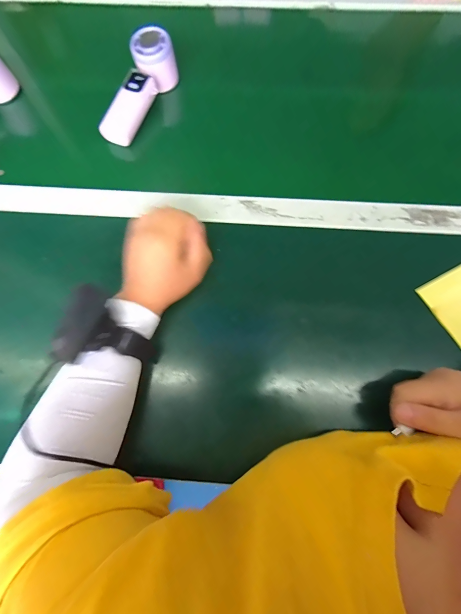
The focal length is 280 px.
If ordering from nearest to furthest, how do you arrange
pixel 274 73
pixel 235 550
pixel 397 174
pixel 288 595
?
pixel 288 595, pixel 235 550, pixel 274 73, pixel 397 174

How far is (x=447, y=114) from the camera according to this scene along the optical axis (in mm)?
730

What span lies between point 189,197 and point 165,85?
8.12 inches

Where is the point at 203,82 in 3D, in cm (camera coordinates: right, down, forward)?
(-6.3, -53.3, 67.0)

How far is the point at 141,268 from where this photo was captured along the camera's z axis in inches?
11.40

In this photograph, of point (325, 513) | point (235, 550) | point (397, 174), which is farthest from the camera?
point (397, 174)

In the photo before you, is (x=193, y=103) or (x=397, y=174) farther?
(x=397, y=174)

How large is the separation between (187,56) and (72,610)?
34.12 inches

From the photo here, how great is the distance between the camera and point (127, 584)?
126 mm

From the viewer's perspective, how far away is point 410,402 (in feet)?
0.839

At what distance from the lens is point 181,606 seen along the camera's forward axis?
0.400ft

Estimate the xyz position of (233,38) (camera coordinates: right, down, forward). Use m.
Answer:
(0.007, -0.556, 0.584)

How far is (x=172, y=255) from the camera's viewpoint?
11.67 inches

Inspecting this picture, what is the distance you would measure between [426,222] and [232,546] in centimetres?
40.0

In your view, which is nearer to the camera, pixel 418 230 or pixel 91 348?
pixel 91 348

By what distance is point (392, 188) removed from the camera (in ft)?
3.075

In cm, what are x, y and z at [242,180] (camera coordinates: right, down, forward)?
(3.6, -37.2, 82.8)

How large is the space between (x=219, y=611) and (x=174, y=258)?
259 millimetres

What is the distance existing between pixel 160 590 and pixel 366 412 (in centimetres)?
25.5

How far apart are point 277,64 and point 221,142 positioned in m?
0.219

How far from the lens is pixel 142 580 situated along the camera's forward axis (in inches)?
5.04

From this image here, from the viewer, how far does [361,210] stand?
0.370 m

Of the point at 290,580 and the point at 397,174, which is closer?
the point at 290,580
